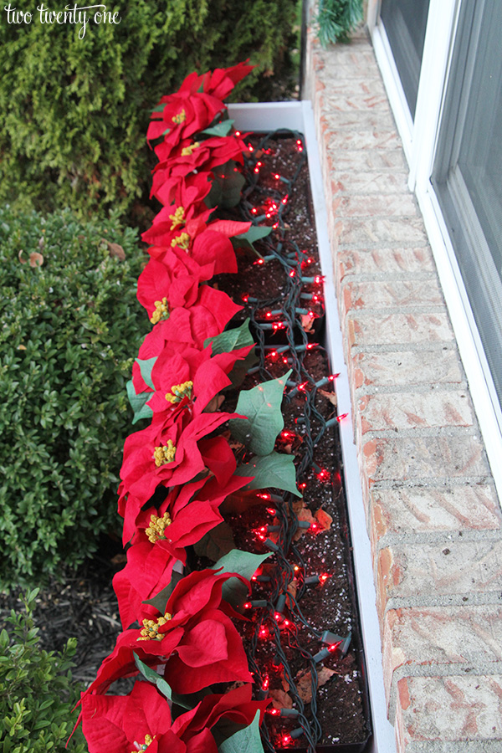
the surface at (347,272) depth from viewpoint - 1.418 m.
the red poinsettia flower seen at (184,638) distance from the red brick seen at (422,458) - 0.356 m.
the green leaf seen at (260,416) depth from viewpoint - 1.267 m.
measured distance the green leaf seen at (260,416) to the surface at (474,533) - 0.305 m.
